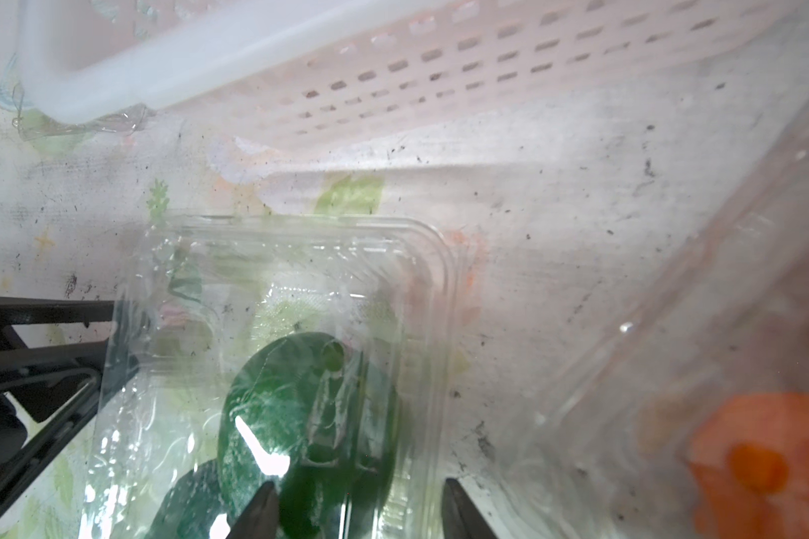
the container near 404,72 offset from the gripper tips along pointing direction:
6.9cm.
Fingers up or down in cam image for the container near 404,72:
Up.
the container near 404,72 lateral displacement from the jaws:
1.5cm right.
